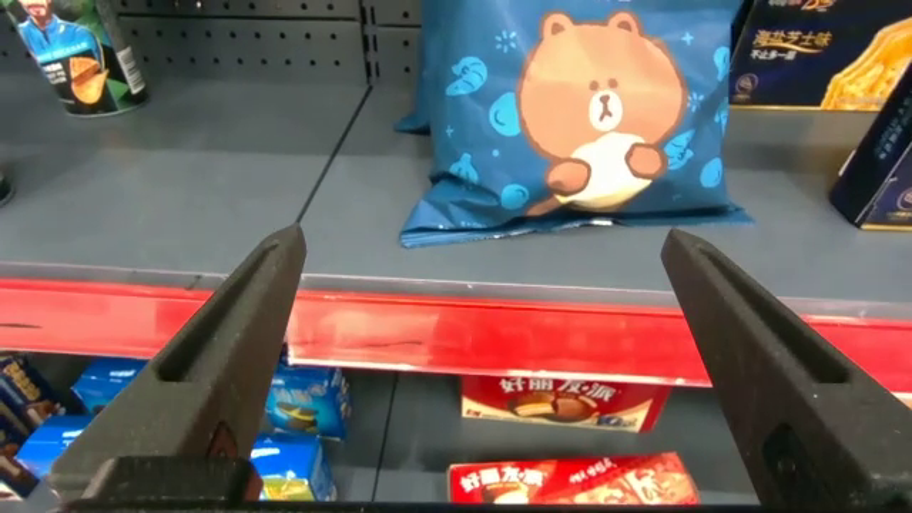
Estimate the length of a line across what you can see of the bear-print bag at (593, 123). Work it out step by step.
Real size ≈ 20.8 cm
Opposite edges: (402, 123), (726, 123)
Apparent size = 726 - 402 = 324 px
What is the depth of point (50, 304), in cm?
24.8
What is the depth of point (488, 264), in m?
0.234
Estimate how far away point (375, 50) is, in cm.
40.5
